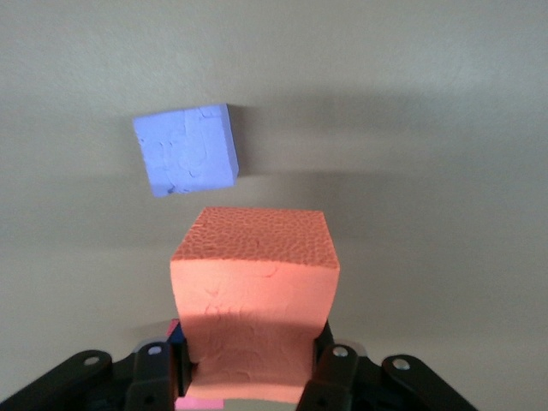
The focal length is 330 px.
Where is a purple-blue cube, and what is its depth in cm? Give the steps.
Location: (187, 145)
Endpoints: (179, 110), (194, 191)
Apparent size = √((194 - 179)² + (191 - 110)²) = 82 px
True size ≈ 5.8 cm
Distance from the camera = focal length × true size / apparent size = 330 × 5.8 / 82 = 23.3 cm
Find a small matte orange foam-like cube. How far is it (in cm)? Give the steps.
Location: (255, 270)
Endpoints: (176, 301), (330, 307)
Apparent size = √((330 - 176)² + (307 - 301)²) = 154 px
True size ≈ 5.6 cm
Distance from the camera = focal length × true size / apparent size = 330 × 5.6 / 154 = 12.0 cm
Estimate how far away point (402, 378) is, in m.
0.100
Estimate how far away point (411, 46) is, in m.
0.273
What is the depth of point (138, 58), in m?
0.267
